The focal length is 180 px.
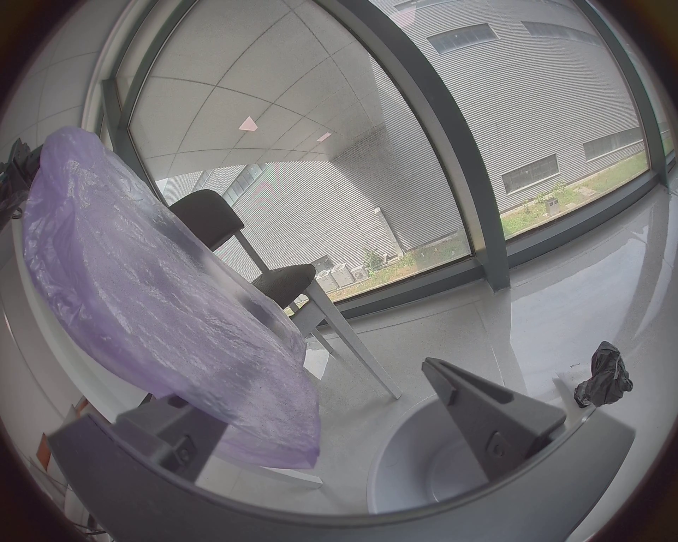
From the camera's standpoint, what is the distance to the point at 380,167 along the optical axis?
54.5 cm

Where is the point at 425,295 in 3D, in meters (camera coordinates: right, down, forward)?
(0.333, 0.090, 0.664)

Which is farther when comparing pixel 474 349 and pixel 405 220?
pixel 405 220

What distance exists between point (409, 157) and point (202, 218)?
2.212 ft

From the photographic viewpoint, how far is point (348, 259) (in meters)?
0.764

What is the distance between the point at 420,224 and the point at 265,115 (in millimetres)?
699

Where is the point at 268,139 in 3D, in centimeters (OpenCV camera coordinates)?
(-27.3, -51.3, 58.6)

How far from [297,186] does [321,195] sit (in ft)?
0.336

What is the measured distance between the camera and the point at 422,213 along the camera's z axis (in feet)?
1.913

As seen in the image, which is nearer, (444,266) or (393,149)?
(393,149)

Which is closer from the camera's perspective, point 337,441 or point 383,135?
point 337,441

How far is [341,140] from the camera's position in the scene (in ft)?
1.731

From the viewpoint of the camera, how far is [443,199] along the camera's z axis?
0.536m

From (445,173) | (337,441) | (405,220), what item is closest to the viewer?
(337,441)

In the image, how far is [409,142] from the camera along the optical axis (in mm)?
477

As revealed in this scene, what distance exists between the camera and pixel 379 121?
1.528 feet

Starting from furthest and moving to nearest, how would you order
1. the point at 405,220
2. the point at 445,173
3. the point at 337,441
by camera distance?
the point at 405,220 > the point at 445,173 > the point at 337,441

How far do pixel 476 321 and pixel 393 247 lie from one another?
386mm

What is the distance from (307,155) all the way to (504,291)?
810 millimetres

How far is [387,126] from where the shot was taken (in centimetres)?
46.7

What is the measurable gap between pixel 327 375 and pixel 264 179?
810 mm

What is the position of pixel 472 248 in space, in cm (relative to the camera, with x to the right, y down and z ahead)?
(48.9, -8.8, 57.8)

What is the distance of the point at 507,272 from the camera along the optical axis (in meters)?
0.441
